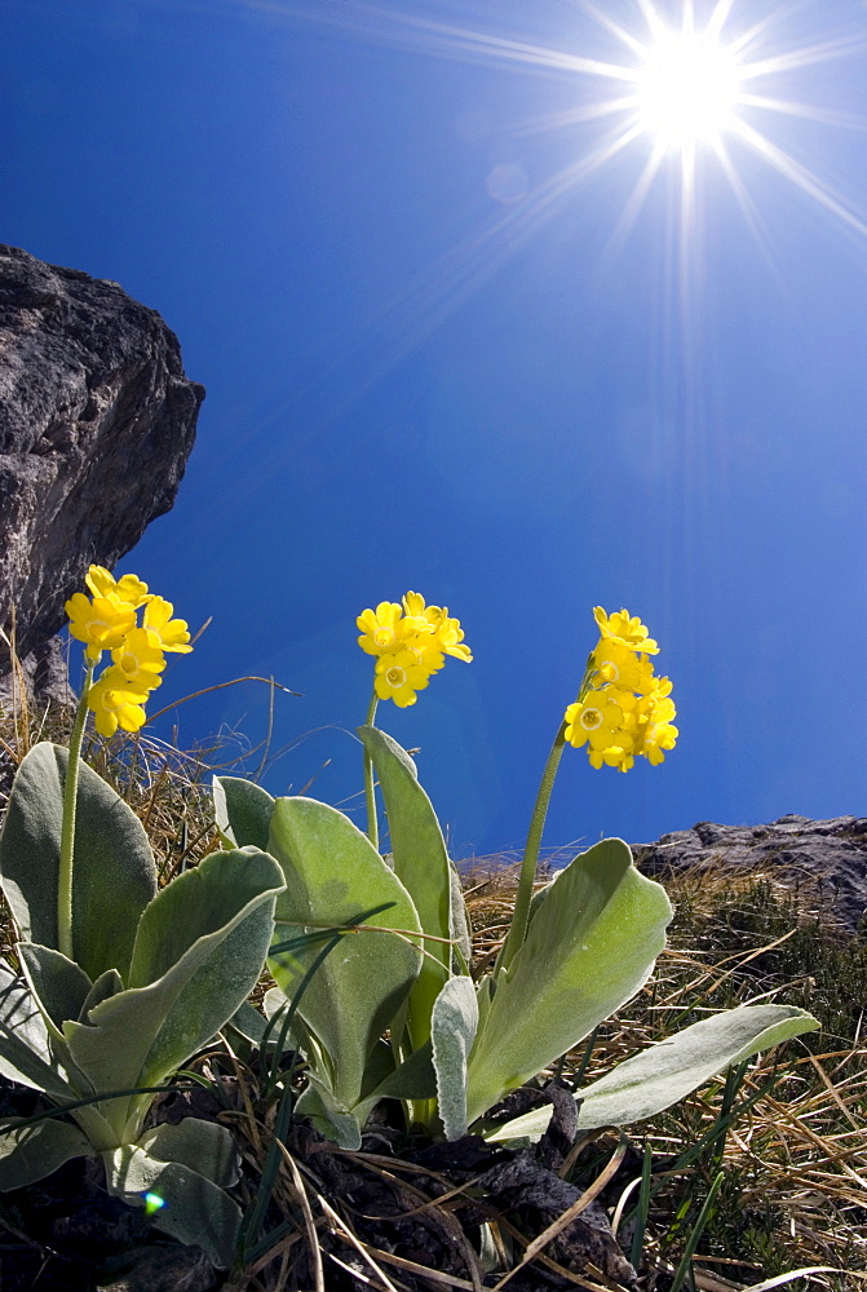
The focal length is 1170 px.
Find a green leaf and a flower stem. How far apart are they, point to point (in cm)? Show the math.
Green leaf: at (672, 1067), depth ~ 31.5 cm
Flower stem: at (535, 837), depth ~ 30.4 cm
Gap in the image plane ~ 7.4 cm
Depth gap = 31.5 - 30.4 = 1.1 cm
Distance = sqrt(gap in the image plane**2 + depth gap**2) = sqrt(7.4**2 + 1.1**2) = 7.5 cm
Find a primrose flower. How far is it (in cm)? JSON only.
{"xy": [123, 645], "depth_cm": 27.1}
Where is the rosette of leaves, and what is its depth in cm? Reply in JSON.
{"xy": [437, 985], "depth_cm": 30.8}
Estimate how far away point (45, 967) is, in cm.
27.7
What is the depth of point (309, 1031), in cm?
30.2
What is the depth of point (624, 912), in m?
0.287
